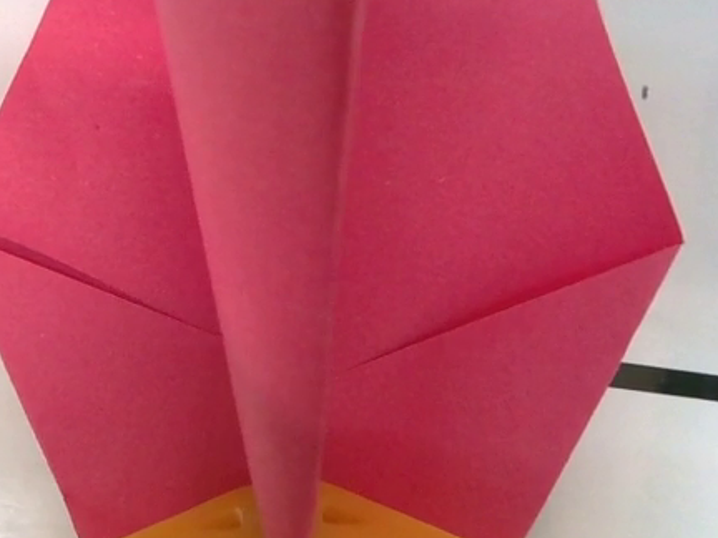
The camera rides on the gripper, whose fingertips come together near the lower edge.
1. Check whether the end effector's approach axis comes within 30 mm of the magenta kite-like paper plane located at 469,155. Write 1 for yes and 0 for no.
0
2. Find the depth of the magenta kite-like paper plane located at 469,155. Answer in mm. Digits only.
94
